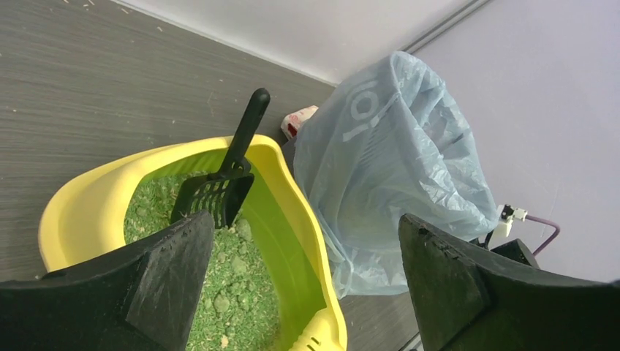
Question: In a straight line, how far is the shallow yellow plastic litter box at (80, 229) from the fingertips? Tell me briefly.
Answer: Estimated at 20.6 centimetres.

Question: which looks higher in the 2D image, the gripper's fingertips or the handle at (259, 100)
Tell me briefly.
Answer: In the 2D image, the handle at (259, 100) appears higher than the gripper's fingertips.

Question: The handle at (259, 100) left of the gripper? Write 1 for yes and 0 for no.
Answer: 1

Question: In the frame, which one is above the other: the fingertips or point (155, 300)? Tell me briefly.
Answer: The fingertips appear above point (155, 300) in the frame.

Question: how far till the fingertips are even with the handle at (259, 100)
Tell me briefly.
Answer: Roughly 18.8 centimetres ahead of the tips.

